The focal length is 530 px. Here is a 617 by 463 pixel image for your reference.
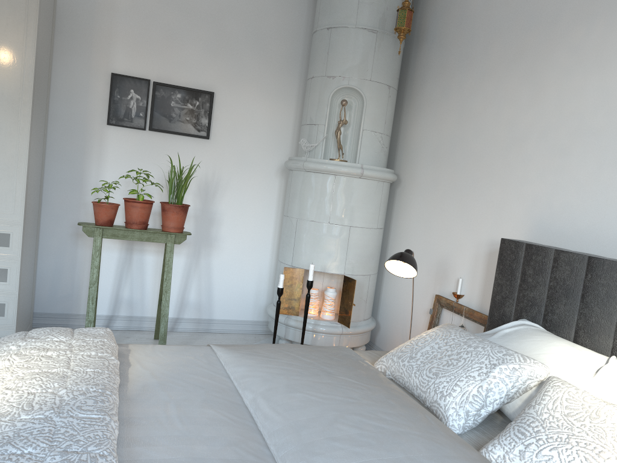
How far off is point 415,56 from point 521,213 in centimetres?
162

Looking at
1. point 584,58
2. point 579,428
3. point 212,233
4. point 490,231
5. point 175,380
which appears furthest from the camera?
point 212,233

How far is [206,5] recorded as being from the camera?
145 inches

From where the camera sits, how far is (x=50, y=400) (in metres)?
1.23

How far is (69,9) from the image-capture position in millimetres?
3428

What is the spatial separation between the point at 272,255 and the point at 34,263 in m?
1.62

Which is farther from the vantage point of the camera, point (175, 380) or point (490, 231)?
point (490, 231)

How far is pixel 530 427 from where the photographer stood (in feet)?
4.35

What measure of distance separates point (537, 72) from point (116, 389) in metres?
2.32

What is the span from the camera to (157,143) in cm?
372

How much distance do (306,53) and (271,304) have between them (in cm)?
187

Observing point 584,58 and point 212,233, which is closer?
point 584,58

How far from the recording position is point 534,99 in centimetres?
258

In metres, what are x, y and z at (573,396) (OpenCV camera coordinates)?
(0.69, 0.40, 1.40)

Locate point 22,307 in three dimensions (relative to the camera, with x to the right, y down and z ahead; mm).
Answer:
(-1659, 382, 3100)

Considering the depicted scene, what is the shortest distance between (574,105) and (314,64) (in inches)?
67.8

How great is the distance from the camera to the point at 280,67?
3.91m

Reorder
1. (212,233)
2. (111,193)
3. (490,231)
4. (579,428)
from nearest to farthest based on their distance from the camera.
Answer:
(579,428) → (490,231) → (111,193) → (212,233)

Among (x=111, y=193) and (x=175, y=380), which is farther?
(x=111, y=193)

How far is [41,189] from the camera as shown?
3.39 m

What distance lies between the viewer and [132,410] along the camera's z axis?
4.39 feet

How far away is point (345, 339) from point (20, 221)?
6.69 feet

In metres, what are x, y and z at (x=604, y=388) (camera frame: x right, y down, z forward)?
(0.85, 0.42, 1.53)
